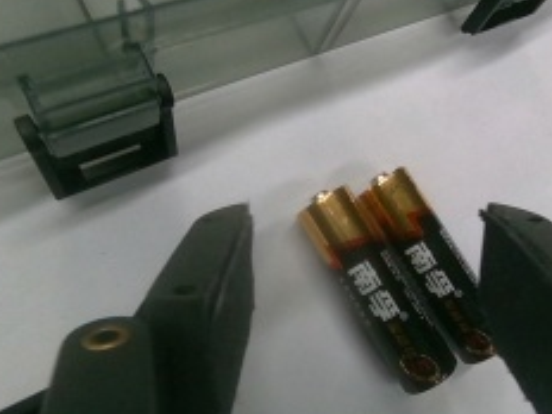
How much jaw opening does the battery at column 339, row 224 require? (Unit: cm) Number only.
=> 1.4
